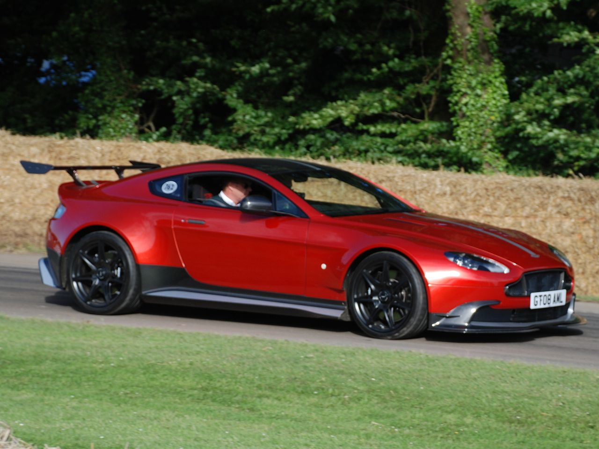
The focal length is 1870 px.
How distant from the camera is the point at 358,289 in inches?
601

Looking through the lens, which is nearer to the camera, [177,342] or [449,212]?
[177,342]

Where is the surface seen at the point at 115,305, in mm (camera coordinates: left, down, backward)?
(1680, 738, -17141)

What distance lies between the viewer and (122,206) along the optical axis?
1736 centimetres

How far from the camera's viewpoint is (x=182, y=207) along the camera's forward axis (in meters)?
16.9

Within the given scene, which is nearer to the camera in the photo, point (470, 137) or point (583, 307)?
point (583, 307)

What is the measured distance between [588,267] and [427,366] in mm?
10589

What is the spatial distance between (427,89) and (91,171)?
9.17 m

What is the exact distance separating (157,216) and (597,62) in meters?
16.7

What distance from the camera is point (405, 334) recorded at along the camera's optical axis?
14969 mm

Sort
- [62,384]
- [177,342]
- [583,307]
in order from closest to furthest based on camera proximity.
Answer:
[62,384], [177,342], [583,307]

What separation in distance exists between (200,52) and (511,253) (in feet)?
92.5

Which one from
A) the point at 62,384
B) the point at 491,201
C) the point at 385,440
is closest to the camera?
the point at 385,440

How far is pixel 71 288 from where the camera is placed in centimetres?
1753

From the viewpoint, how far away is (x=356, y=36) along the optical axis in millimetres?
38656

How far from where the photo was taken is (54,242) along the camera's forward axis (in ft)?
58.7

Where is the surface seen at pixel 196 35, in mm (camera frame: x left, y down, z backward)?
(2418, -4446, -44125)

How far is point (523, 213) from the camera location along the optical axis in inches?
952

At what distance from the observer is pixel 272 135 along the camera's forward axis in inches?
1535

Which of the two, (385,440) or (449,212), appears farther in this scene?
(449,212)

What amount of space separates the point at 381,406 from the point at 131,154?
19744 mm

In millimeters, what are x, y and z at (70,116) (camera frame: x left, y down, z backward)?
(5584, -2641, -45687)

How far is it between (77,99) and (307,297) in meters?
32.3
